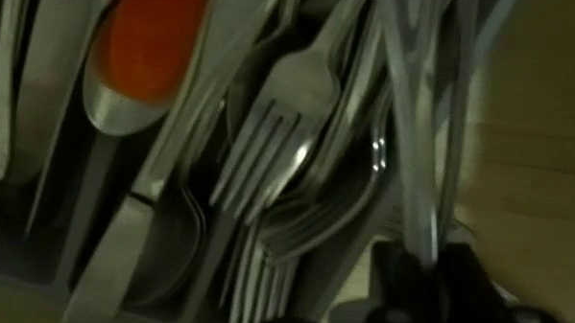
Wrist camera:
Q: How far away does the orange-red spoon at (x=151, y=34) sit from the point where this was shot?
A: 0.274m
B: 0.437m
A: A
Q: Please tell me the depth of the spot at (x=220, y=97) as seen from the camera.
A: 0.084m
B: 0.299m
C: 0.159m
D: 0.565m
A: B
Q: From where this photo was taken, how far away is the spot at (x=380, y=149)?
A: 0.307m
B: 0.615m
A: A
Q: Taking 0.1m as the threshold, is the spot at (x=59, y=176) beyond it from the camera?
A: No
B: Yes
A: B
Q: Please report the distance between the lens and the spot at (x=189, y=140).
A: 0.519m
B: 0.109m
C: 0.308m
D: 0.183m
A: C
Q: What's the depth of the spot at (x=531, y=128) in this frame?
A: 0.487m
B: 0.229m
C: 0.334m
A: C
